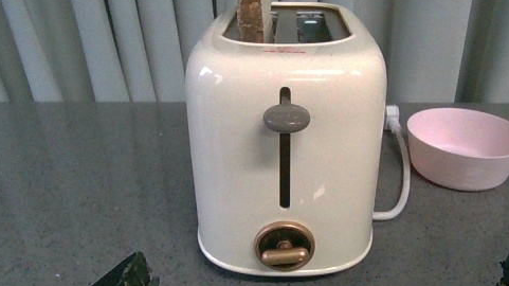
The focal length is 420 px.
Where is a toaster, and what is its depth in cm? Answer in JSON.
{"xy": [285, 112], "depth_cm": 21.7}
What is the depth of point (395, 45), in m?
0.602
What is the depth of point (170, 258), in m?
0.328
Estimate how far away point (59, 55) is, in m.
0.612
